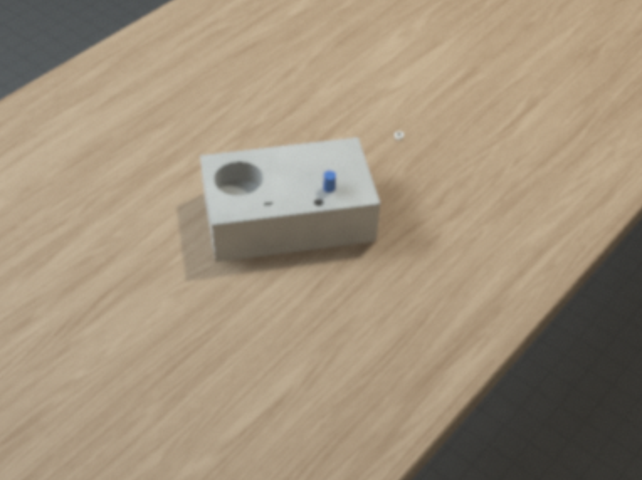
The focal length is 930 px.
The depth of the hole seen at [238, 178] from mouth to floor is 2.7 cm.
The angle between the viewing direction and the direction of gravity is 42 degrees.
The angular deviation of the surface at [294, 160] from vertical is 90 degrees.
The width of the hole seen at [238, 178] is 5.2 cm.
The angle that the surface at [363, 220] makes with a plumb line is 0 degrees.
